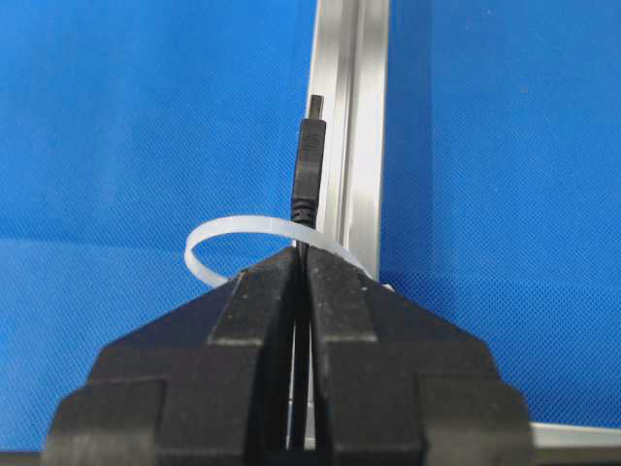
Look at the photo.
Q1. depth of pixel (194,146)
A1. 257 millimetres

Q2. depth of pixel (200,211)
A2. 244 millimetres

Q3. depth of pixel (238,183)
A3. 250 millimetres

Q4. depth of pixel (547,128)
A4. 263 millimetres

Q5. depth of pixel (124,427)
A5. 65 millimetres

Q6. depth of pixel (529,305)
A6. 229 millimetres

